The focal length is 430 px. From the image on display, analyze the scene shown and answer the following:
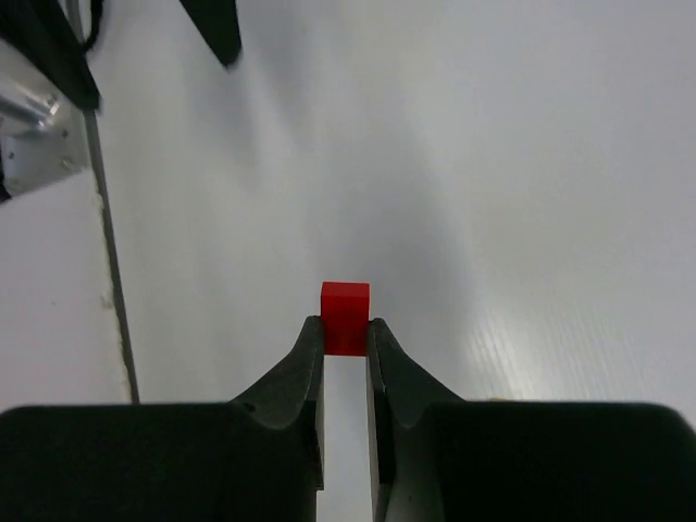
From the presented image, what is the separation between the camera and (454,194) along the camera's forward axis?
12.33 inches

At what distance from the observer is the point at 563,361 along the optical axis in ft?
0.931

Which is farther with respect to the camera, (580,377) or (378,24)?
(378,24)

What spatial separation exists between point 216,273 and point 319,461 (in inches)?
10.92

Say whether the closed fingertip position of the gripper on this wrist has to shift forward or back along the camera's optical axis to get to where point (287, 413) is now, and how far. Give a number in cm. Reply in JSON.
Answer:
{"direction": "back", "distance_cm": 7.8}

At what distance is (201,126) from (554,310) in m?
0.315

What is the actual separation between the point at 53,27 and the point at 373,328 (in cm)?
14.3

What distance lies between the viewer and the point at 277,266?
1.096ft

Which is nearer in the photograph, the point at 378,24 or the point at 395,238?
the point at 395,238

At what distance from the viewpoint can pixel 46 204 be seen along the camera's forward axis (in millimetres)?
381

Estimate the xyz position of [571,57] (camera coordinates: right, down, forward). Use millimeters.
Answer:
(157, -152, 308)

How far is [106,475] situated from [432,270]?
289mm

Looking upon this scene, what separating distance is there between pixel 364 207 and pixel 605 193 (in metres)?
0.168

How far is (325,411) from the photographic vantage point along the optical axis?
0.312m

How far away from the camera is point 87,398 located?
0.348 meters

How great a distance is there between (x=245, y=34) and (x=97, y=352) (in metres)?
0.298

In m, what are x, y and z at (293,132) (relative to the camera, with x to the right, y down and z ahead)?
(-0.051, -0.109, 0.346)

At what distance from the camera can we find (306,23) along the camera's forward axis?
14.06 inches

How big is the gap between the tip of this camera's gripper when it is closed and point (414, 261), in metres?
0.172

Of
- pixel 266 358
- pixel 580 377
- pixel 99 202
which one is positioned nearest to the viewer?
pixel 580 377

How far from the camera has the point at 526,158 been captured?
0.306 meters

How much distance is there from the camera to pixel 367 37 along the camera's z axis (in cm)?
34.4

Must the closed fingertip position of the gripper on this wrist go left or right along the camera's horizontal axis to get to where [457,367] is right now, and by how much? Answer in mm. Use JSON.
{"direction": "right", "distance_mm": 73}

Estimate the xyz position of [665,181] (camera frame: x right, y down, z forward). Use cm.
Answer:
(20.8, -5.7, 28.5)

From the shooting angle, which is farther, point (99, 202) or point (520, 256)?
point (99, 202)

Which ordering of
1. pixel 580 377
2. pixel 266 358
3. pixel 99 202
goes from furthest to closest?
pixel 99 202 → pixel 266 358 → pixel 580 377

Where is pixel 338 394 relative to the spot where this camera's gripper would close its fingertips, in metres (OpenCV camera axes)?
(-0.010, 0.072, 0.163)
